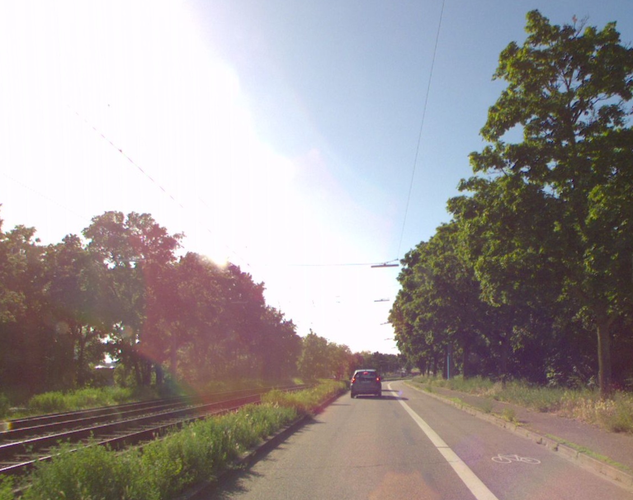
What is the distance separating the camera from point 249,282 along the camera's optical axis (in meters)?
64.5

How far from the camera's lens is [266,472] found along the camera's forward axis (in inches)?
297

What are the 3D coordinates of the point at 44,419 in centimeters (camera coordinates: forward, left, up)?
(1488, 737, -458)

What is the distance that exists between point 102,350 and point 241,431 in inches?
1705

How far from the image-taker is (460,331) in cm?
3330

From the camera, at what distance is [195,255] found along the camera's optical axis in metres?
44.5

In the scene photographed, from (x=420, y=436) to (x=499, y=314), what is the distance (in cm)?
1636

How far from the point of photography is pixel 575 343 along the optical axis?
2803cm

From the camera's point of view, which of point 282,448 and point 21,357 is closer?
point 282,448

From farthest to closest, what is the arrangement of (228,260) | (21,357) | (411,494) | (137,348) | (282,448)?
(228,260)
(137,348)
(21,357)
(282,448)
(411,494)

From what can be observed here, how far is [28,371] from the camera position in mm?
38574

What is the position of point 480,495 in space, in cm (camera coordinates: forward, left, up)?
(583, -193, -282)

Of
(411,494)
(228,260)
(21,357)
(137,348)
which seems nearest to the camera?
(411,494)

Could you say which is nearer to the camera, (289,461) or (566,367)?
(289,461)

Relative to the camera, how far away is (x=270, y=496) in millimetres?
6221

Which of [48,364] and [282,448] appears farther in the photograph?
[48,364]

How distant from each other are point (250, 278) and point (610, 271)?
192ft

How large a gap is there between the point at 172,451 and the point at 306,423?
341 inches

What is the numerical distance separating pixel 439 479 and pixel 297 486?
195 cm

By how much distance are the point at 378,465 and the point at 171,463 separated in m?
3.34

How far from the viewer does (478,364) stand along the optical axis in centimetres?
5571

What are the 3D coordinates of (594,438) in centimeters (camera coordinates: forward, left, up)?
(955, -538, -350)

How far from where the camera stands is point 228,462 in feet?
25.4
